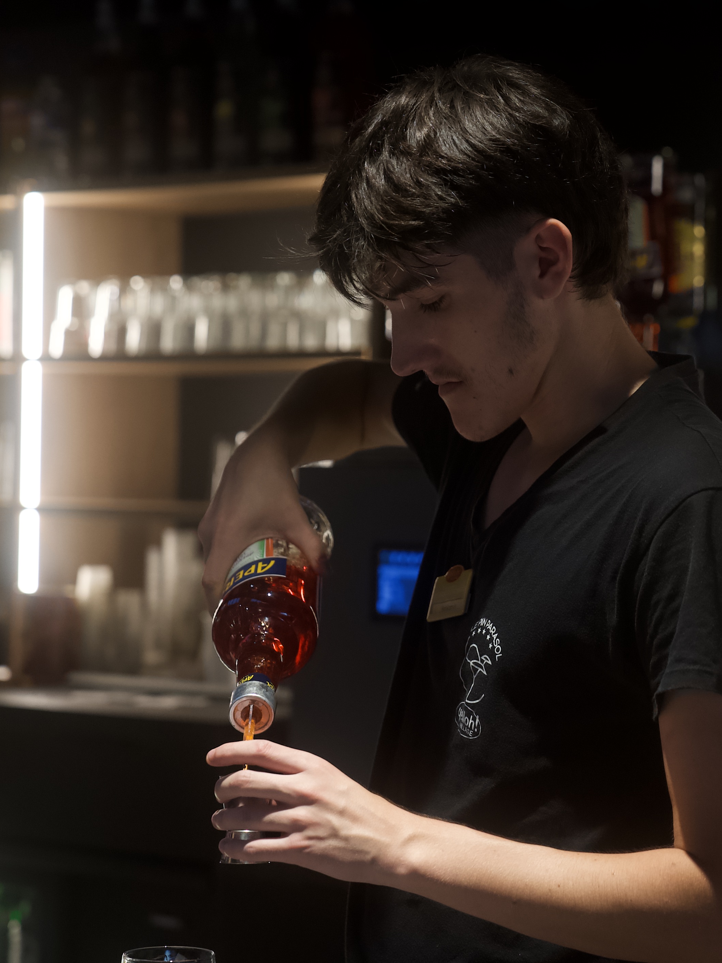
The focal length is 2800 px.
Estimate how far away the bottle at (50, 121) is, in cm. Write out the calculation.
Endpoints: (47, 75), (51, 179)
Physical size ~ 18.9 cm
Size in pixels = sqrt((51 - 47)**2 + (179 - 75)**2) = 104 px
Depth = focal length * physical size / size in pixels = 2800 * 18.9 / 104 = 508.8 cm
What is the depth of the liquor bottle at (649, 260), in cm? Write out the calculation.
Endpoints: (650, 154), (646, 349)
Physical size ~ 28.4 cm
Size in pixels = sqrt((650 - 646)**2 + (349 - 154)**2) = 195 px
Depth = focal length * physical size / size in pixels = 2800 * 28.4 / 195 = 407.8 cm
